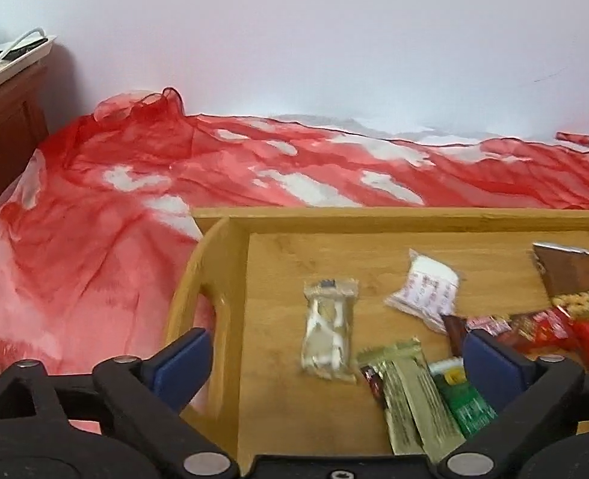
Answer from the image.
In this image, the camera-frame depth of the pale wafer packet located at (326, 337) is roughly twenty-four centimetres.
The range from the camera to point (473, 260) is thirty-one centimetres.
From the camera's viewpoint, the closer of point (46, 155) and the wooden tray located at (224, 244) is the wooden tray located at (224, 244).
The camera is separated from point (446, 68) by fifty-five centimetres.
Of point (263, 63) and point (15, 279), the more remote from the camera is point (263, 63).
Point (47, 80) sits fifty-six centimetres from the camera.
